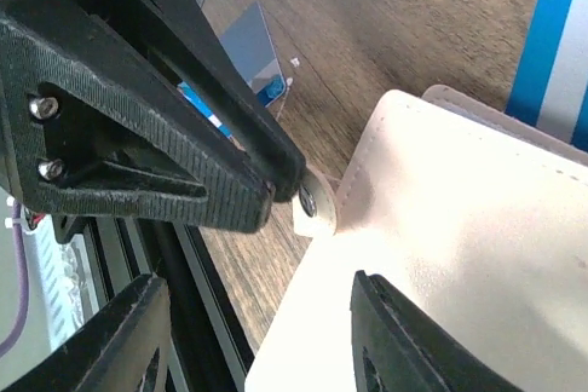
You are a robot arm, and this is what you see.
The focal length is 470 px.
Which sideways direction, left or right, would bring the gripper nearer to the blue card at x=577, y=80 as the camera sees it?
Options: right | left

right

Counting pixel columns from the left edge, does the blue card at x=577, y=80 come after the middle column?
Options: no | yes

yes

